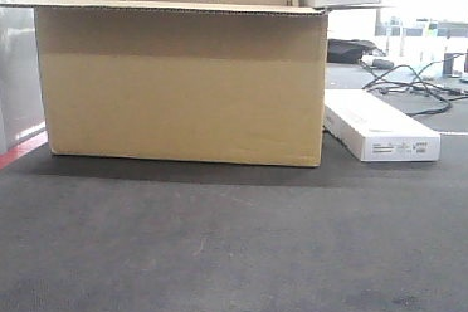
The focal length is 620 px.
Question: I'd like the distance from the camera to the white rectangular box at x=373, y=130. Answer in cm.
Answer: 110.1 centimeters.

